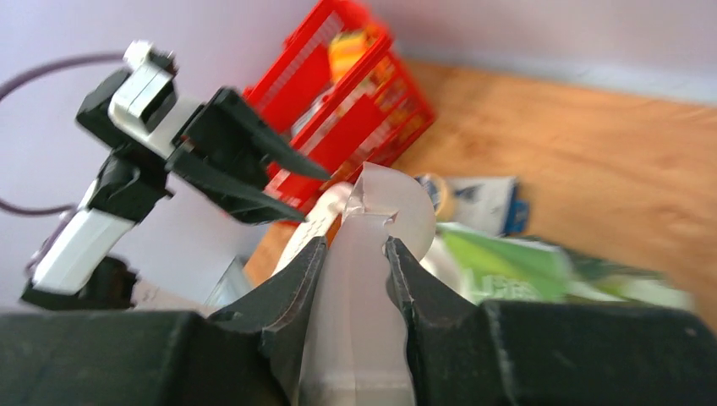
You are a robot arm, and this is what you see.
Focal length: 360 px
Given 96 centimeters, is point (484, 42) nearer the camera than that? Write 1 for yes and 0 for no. 1
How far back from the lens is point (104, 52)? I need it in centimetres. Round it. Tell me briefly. Looks like 72 centimeters.
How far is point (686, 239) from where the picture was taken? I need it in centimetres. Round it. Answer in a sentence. It's 42 centimeters away.
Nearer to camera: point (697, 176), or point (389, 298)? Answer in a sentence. The nearer one is point (389, 298).
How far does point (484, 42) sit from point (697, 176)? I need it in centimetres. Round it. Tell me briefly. 43 centimeters
